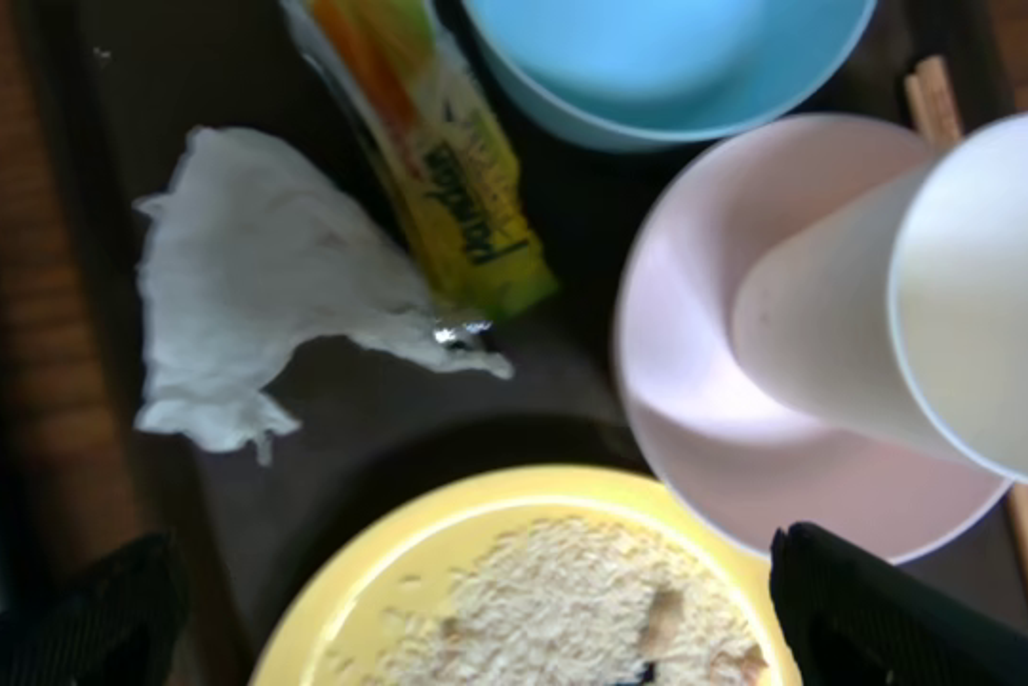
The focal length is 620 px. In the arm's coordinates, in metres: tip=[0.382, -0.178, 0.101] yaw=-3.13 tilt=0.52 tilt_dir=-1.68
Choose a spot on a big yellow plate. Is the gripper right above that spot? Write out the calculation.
Big yellow plate: pixel (431, 540)
Spot straight below the gripper: (445, 469)
Error right in the image ≈ -0.004 m
Error up in the image ≈ -0.022 m
Image right, in the arm's axes = (cos(yaw), sin(yaw)) = (cos(-3.13), sin(-3.13)) = (-1.000, -0.012)
Image up, in the arm's axes = (-sin(yaw), cos(yaw)) = (0.012, -1.000)
Move = error right · image right + error up · image up = -0.004 · (-1.000, -0.012) + (-0.022) · (0.012, -1.000) = (0.004, 0.022) m
Goal = tip + move = (0.382, -0.178) + (0.004, 0.022) = (0.386, -0.156) m
Length of the move = √(0.004² + 0.022²) = 0.022 m
Lined up (within 0.02 m)? 0.022 ≥ 0.02, so no
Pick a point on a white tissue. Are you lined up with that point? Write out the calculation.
White tissue: pixel (273, 269)
Spot straight below the gripper: (445, 469)
Error right in the image ≈ -0.049 m
Error up in the image ≈ 0.059 m
Image right, in the arm's axes = (cos(yaw), sin(yaw)) = (cos(-3.13), sin(-3.13)) = (-1.000, -0.012)
Image up, in the arm's axes = (-sin(yaw), cos(yaw)) = (0.012, -1.000)
Move = error right · image right + error up · image up = -0.049 · (-1.000, -0.012) + 0.059 · (0.012, -1.000) = (0.050, -0.058) m
Goal = tip + move = (0.382, -0.178) + (0.050, -0.058) = (0.432, -0.236) m
Length of the move = √(0.050² + (-0.058)²) = 0.077 m
Lined up (within 0.02 m)? 0.077 ≥ 0.02, so no
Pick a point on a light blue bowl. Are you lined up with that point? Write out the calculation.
Light blue bowl: pixel (638, 75)
Spot straight below the gripper: (445, 469)
Error right in the image ≈ 0.064 m
Error up in the image ≈ 0.130 m
Image right, in the arm's axes = (cos(yaw), sin(yaw)) = (cos(-3.13), sin(-3.13)) = (-1.000, -0.012)
Image up, in the arm's axes = (-sin(yaw), cos(yaw)) = (0.012, -1.000)
Move = error right · image right + error up · image up = 0.064 · (-1.000, -0.012) + 0.130 · (0.012, -1.000) = (-0.062, -0.131) m
Goal = tip + move = (0.382, -0.178) + (-0.062, -0.131) = (0.320, -0.309) m
Length of the move = √((-0.062)² + (-0.131)²) = 0.145 m
Lined up (within 0.02 m)? 0.145 ≥ 0.02, so no
